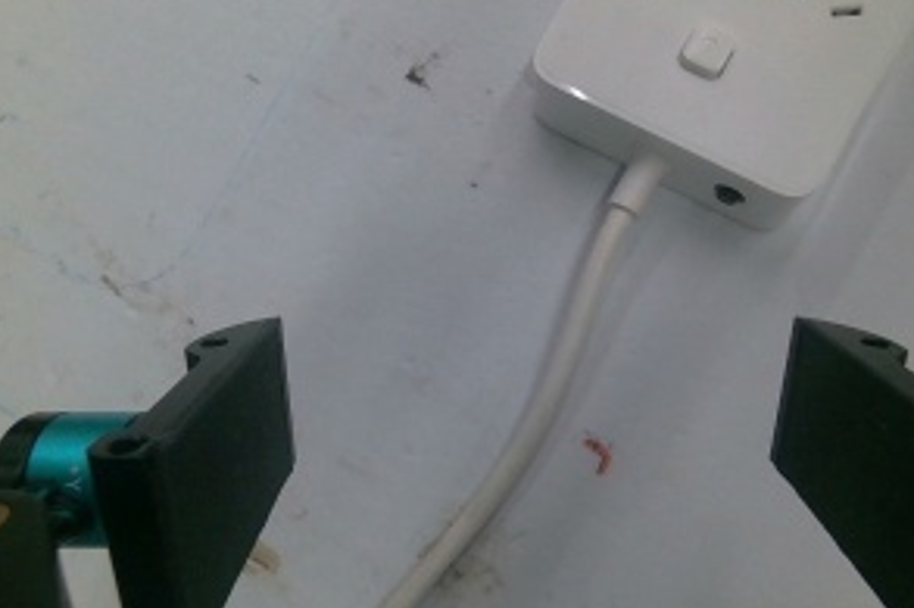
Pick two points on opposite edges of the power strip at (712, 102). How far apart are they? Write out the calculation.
Real size ≈ 8.8 cm
Endpoints: (538, 102), (865, 102)
Apparent size = 865 - 538 = 327 px
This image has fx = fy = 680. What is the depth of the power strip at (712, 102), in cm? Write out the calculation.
Distance from the camera = focal length · real size / apparent size = 680 · 8.8 / 327 = 18.3 cm
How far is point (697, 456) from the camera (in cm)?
20.0
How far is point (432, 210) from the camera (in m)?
0.22
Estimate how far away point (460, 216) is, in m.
0.22
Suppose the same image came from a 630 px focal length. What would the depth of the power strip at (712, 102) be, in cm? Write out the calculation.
Distance from the camera = focal length · real size / apparent size = 630 · 8.8 / 327 = 17.0 cm
